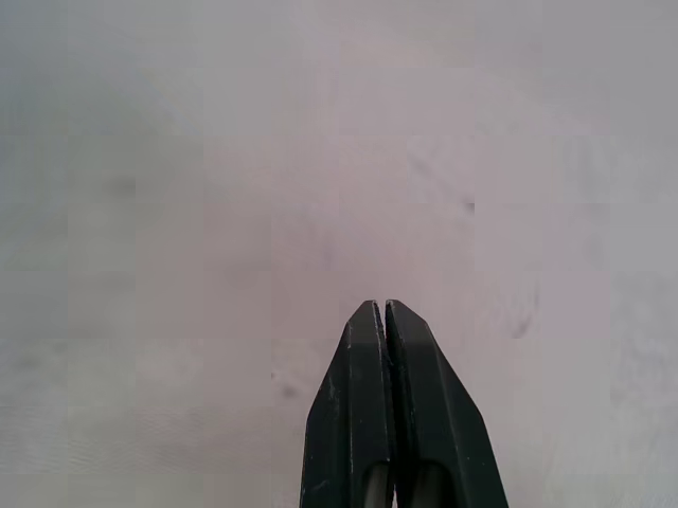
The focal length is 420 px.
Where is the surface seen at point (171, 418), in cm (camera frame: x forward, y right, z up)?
(10.6, -4.2, -4.1)

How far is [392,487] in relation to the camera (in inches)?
2.49

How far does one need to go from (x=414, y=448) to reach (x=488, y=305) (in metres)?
0.099

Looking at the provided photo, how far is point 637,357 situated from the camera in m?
0.161

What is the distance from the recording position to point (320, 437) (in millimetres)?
63

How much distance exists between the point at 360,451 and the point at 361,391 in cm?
1.0

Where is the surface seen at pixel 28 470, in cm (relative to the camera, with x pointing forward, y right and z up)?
(9.9, -7.3, -5.1)

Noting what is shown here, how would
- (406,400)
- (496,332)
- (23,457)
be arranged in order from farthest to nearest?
(496,332), (23,457), (406,400)

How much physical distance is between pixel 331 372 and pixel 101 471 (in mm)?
70

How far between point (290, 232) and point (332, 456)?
0.093m

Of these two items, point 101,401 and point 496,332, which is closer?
point 101,401

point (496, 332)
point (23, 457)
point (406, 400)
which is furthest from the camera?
point (496, 332)

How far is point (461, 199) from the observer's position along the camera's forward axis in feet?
0.582

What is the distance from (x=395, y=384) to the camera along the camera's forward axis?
7.3 centimetres

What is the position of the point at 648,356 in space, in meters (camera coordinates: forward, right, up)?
(0.163, 0.124, -0.039)

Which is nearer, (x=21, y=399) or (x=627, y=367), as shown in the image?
(x=21, y=399)

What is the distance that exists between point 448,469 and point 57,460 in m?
0.095

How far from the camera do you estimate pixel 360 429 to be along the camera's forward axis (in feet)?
0.206

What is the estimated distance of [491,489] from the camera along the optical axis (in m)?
0.058

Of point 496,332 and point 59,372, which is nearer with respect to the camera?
point 59,372

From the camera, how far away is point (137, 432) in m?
0.105

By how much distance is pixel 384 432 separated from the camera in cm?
6.3
